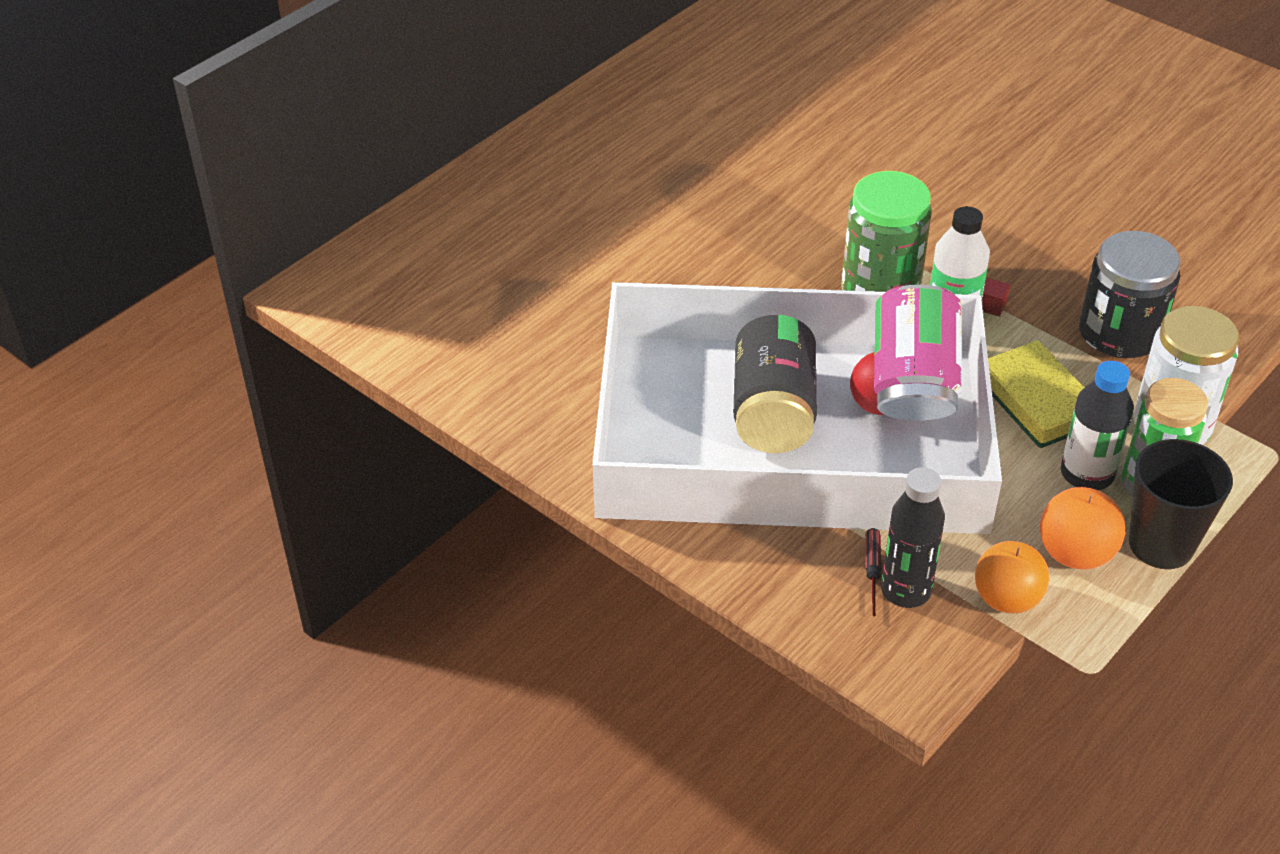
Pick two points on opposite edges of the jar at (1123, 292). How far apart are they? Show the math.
Physical span ≈ 8.6 cm
Edge pixels: (1088, 284), (1172, 305)
Apparent span = √((1172 − 1088)² + (305 − 284)²) = 87 px
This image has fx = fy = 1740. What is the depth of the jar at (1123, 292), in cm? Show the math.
Depth = focal length × physical span ÷ apparent span = 1740 × 8.6 ÷ 87 = 172.0 cm
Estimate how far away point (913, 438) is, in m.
1.75
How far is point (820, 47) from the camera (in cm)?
224.5
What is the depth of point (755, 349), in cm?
173.1
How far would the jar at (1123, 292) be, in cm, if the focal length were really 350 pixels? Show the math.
Depth = focal length × physical span ÷ apparent span = 350 × 8.6 ÷ 87 = 34.6 cm
